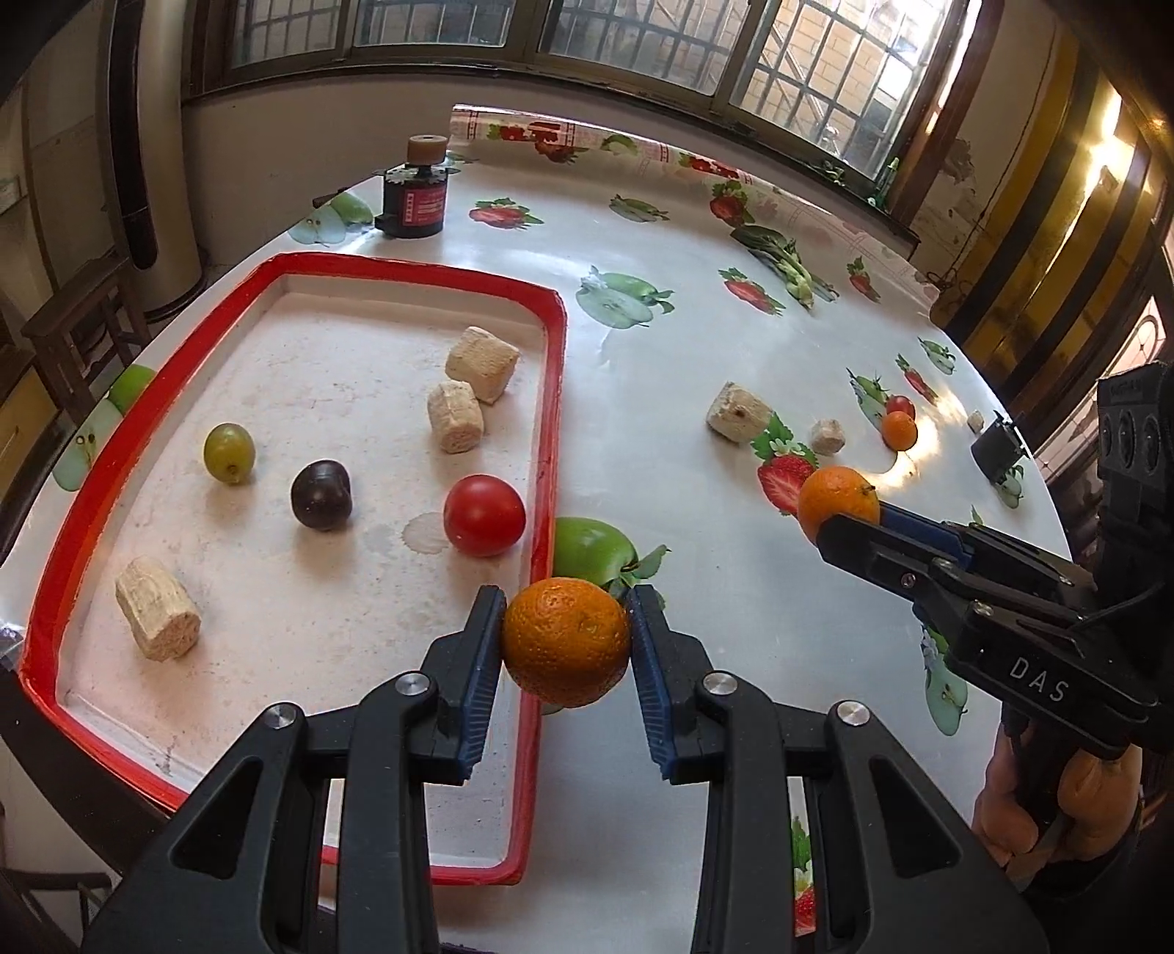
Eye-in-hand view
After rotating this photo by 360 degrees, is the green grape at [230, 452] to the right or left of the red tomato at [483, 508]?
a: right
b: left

b: left

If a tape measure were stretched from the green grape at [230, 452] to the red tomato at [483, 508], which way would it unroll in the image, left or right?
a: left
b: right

b: right

